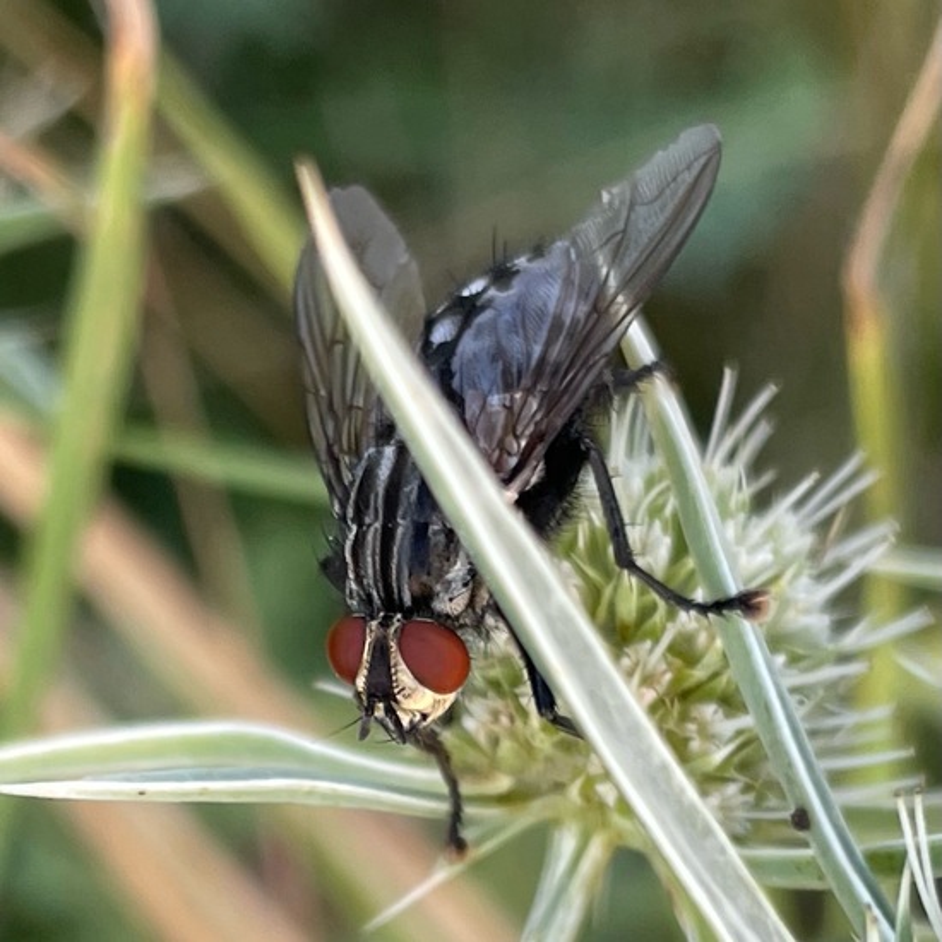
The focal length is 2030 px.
Prompt: Find the distance between the fly and the camera. (in centimetres)
Response: 3.8 centimetres

